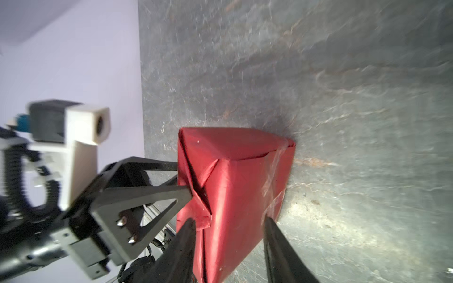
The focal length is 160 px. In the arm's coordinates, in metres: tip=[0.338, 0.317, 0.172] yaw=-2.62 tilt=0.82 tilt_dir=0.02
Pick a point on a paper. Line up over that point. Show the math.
Paper: pixel (245, 183)
Where the gripper would land: (309, 167)
Error right in the picture ≈ -0.023 m
Error up in the picture ≈ 0.005 m (measured parallel to the ground, though from here the point appears below the landing spot)
Picture right, in the arm's axes = (cos(yaw), sin(yaw)) = (cos(-2.62), sin(-2.62)) = (-0.867, -0.498)
Picture up, in the arm's axes = (-sin(yaw), cos(yaw)) = (0.498, -0.867)
Move = error right * picture right + error up * picture up = -0.023 * (-0.867, -0.498) + 0.005 * (0.498, -0.867) = (0.022, 0.007) m
Target = tip + move = (0.338, 0.317) + (0.022, 0.007) = (0.360, 0.324) m
Length of the move = sqrt(0.022^2 + 0.007^2) = 0.023 m
Lined up already (within 0.02 m)? 0.023 >= 0.02, so no
